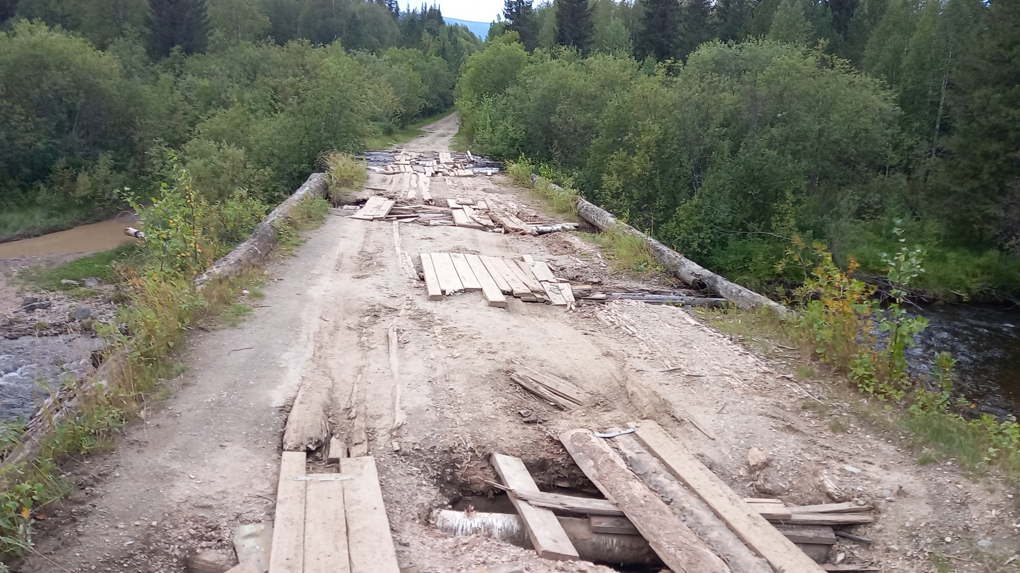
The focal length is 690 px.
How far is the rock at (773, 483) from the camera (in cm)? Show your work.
Opposite edges: (752, 484), (788, 484)
Physical size ≈ 22.6 cm
Size in the image = 788 - 752 = 36 px
Distance from the camera = focal length × physical size / size in the image = 690 × 22.6 / 36 = 433.2 cm
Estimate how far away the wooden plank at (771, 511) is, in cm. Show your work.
Opposite edges: (744, 499), (791, 517)
Physical size ≈ 29.2 cm
Size in the image = √((791 - 744)² + (517 - 499)²) = 50 px
Distance from the camera = focal length × physical size / size in the image = 690 × 29.2 / 50 = 403.0 cm
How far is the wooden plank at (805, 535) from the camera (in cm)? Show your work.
Opposite edges: (780, 532), (835, 534)
Physical size ≈ 31.2 cm
Size in the image = √((835 - 780)² + (534 - 532)²) = 55 px
Distance from the camera = focal length × physical size / size in the image = 690 × 31.2 / 55 = 391.4 cm
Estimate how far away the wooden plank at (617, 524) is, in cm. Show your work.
Opposite edges: (590, 529), (639, 532)
Physical size ≈ 27.6 cm
Size in the image = √((639 - 590)² + (532 - 529)²) = 49 px
Distance from the camera = focal length × physical size / size in the image = 690 × 27.6 / 49 = 388.7 cm
